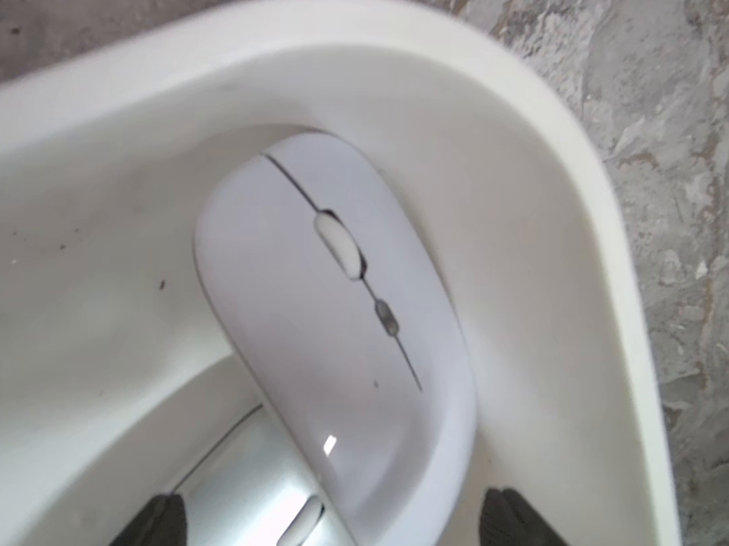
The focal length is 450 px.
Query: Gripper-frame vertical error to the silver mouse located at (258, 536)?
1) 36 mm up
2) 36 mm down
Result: 2
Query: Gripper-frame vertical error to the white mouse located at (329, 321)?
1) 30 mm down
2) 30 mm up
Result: 2
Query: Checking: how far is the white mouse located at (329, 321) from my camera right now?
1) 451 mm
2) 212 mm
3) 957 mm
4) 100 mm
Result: 4
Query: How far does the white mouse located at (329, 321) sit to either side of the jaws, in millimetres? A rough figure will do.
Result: 1 mm to the left
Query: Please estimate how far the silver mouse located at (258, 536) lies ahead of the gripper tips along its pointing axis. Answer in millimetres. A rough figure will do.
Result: 17 mm
